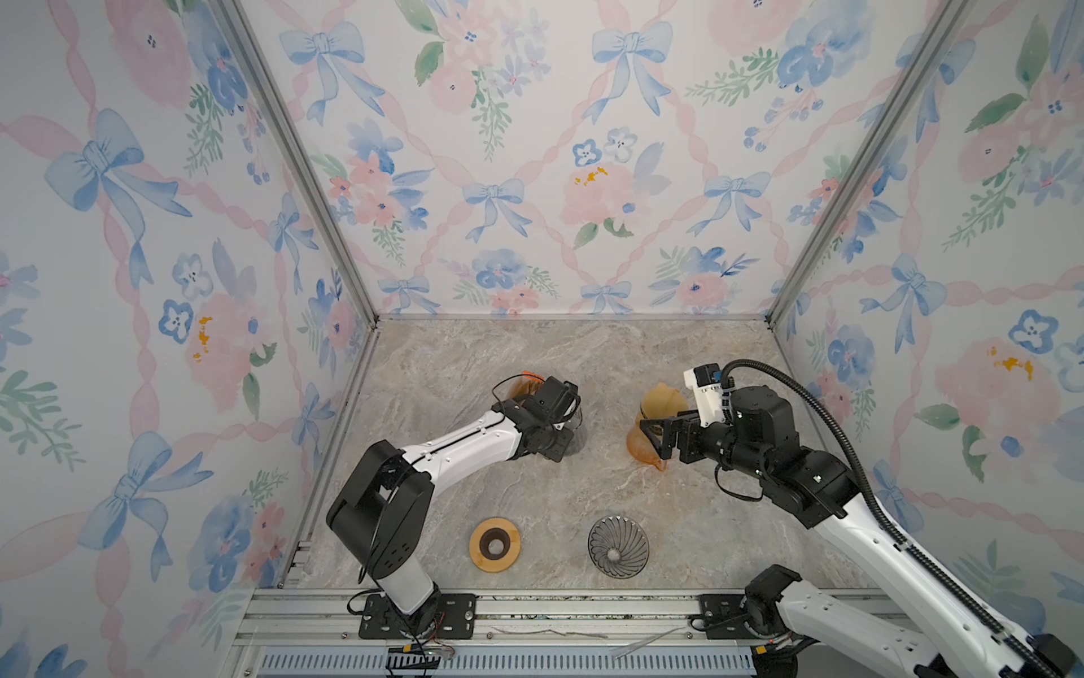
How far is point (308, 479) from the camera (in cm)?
97.2
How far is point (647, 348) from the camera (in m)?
1.181
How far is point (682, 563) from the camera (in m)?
0.822
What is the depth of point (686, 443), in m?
0.625
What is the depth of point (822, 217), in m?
1.029
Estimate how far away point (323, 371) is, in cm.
104.6
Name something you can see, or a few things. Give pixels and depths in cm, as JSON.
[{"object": "wooden dripper ring", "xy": [494, 543], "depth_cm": 83.8}, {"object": "grey glass dripper", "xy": [618, 545], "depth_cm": 81.6}, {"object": "aluminium front rail frame", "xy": [541, 634], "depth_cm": 74.2}]
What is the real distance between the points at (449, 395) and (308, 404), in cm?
31.5
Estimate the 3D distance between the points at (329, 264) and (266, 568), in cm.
70.3
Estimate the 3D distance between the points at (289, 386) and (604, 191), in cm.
83.1
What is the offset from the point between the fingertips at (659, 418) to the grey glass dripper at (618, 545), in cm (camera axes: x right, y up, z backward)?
-5.8, -25.6, -8.2
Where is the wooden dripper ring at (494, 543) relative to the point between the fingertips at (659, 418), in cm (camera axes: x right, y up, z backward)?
-30.0, -26.2, -10.5
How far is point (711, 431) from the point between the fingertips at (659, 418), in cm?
11.9
